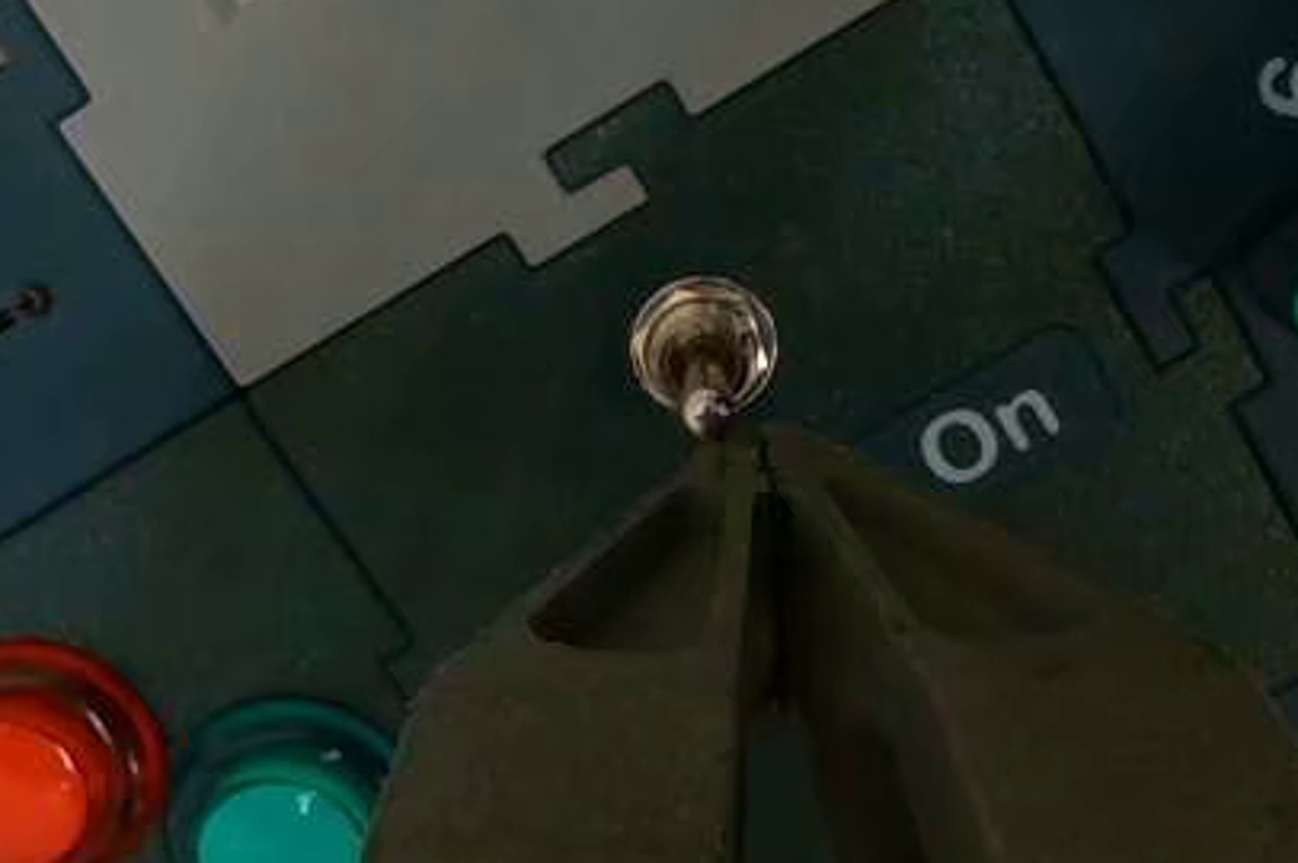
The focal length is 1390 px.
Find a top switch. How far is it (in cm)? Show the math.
Location: (704, 356)
Edge pixels: (651, 294), (757, 401)
Span in the image = √((757 - 651)² + (401 - 294)²) = 151 px
Physical span ≈ 1.8 cm
Depth = focal length · physical span / span in the image = 1390 · 1.8 / 151 = 16.6 cm
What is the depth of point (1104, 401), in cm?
16.3
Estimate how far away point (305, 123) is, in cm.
15.6
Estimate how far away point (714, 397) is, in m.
0.161
